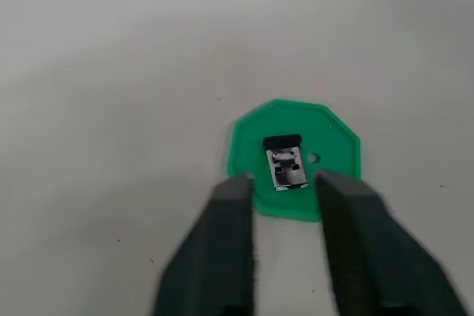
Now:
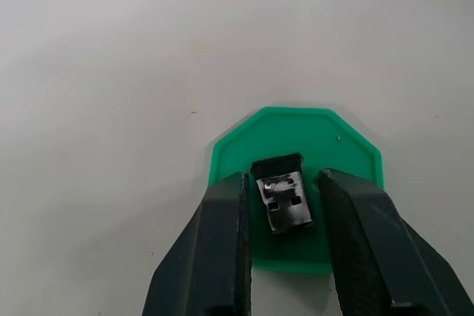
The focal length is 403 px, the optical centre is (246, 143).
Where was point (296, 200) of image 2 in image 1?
[296, 167]
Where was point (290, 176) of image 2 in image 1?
[292, 149]
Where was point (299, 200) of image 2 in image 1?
[298, 167]
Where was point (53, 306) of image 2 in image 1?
[105, 230]
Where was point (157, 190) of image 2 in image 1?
[189, 153]
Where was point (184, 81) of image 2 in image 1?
[211, 75]
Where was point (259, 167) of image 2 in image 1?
[269, 142]
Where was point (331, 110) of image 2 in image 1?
[325, 105]
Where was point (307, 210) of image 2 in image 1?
[303, 174]
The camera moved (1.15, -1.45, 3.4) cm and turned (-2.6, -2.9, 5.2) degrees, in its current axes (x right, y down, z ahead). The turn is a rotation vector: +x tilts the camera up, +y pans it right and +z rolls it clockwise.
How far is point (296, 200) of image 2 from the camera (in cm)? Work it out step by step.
In image 1: (296, 167)
Lens distortion: small
Without the rotation = (296, 167) rotated by (2.6, 2.9, -5.2) degrees = (318, 143)
Shift in y = 143 − 200 = -57 px
Pixels from centre = 143 − 143 = 0 px
Depth = (focal length × move down − pixels from centre × move ahead) ÷ shift = (403 × (-1.45) − 0 × 3.4) ÷ (-57) = (-584.35 − 0) ÷ (-57) = -584.35 ÷ (-57) = 10.3 cm
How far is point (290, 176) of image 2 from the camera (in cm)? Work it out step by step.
In image 1: (292, 149)
Lens distortion: small
Without the rotation = (292, 149) rotated by (2.6, 2.9, -5.2) degrees = (312, 126)
Shift in y = 126 − 176 = -50 px
Pixels from centre = 126 − 143 = -17 px
Depth = (focal length × move down − pixels from centre × move ahead) ÷ shift = (403 × (-1.45) − (-17) × 3.4) ÷ (-50) = (-584.35 − (-57.8)) ÷ (-50) = -526.55 ÷ (-50) = 10.5 cm
